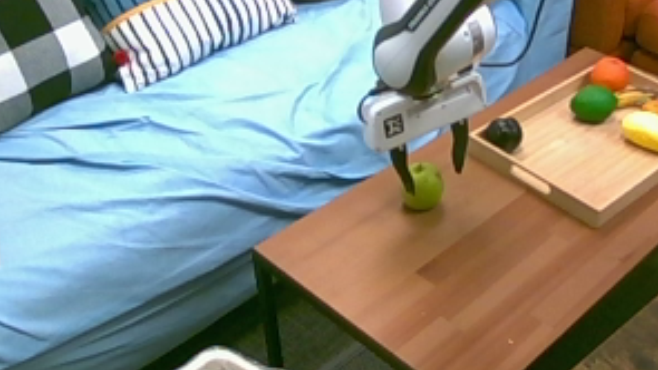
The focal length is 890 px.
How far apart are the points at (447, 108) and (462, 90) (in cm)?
3.7
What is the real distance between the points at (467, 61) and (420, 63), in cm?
9.4
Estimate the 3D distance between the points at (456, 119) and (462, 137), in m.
0.04
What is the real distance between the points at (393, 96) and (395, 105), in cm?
1.5
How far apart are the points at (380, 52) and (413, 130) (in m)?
0.21
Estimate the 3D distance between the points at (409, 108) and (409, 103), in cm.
0.9
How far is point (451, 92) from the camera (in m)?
1.33
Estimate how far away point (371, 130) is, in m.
1.28
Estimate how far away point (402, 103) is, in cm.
129.0
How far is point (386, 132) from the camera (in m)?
1.29
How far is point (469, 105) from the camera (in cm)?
135.6
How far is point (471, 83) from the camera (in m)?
1.34
